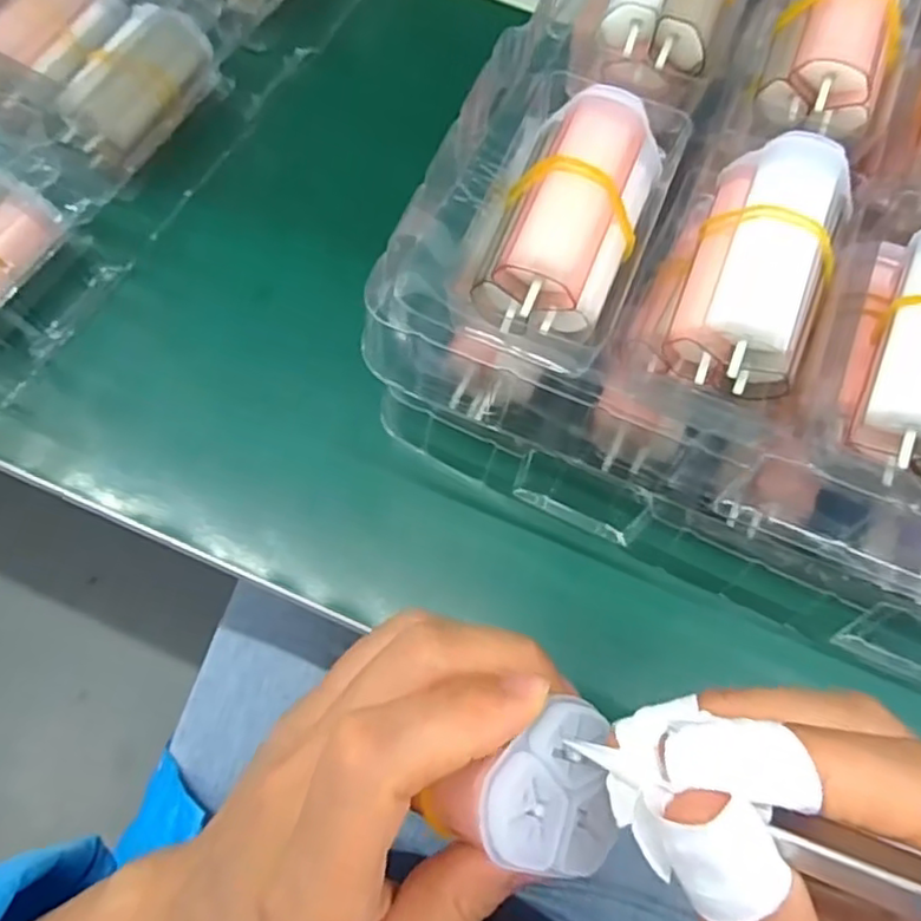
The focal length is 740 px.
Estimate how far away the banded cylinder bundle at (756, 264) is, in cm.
20.1
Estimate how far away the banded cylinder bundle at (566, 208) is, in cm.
20.1
